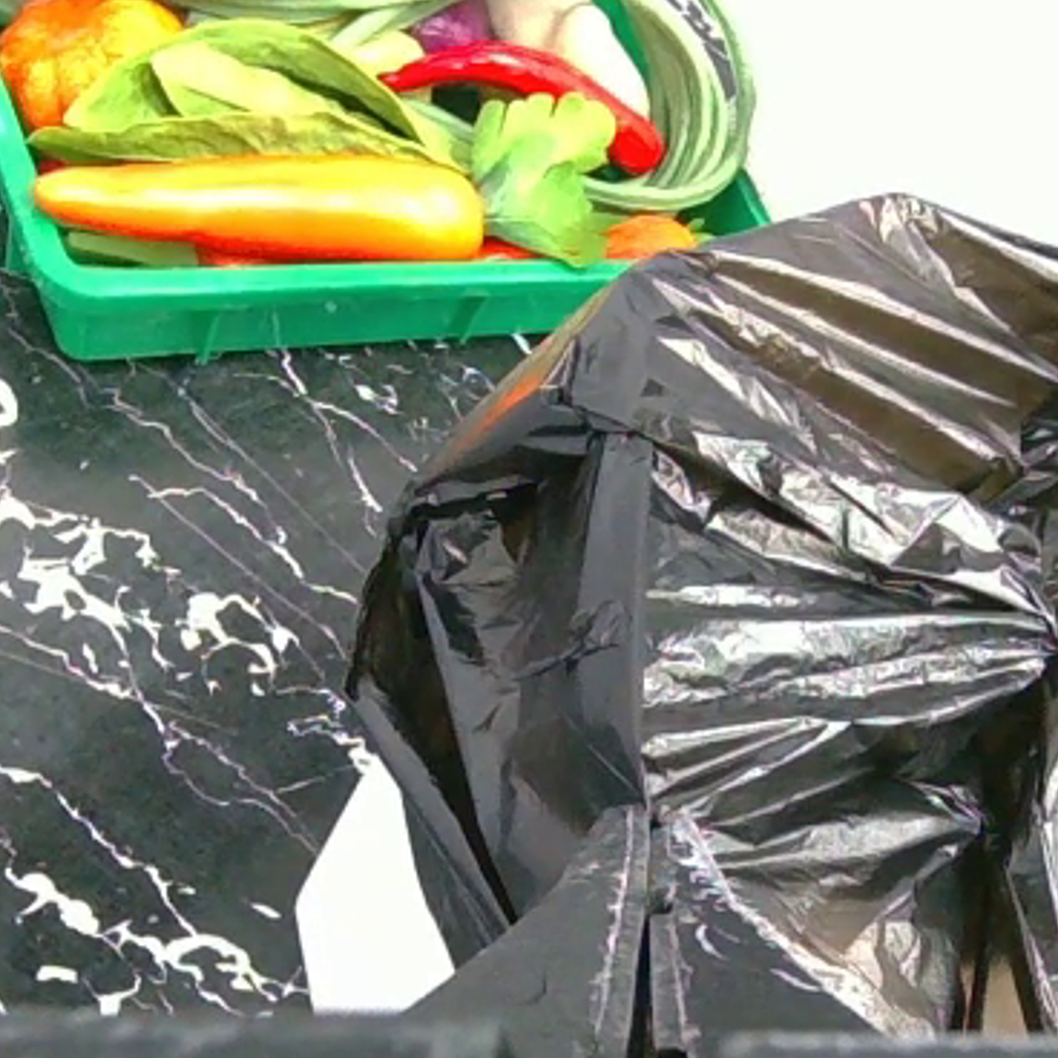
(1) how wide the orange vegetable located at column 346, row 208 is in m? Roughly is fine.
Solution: 0.04 m.
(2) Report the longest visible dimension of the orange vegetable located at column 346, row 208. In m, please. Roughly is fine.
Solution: 0.17 m.
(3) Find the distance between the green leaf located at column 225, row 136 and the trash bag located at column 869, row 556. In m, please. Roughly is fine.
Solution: 0.38 m.
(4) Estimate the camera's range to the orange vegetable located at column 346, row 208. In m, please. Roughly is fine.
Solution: 0.44 m.
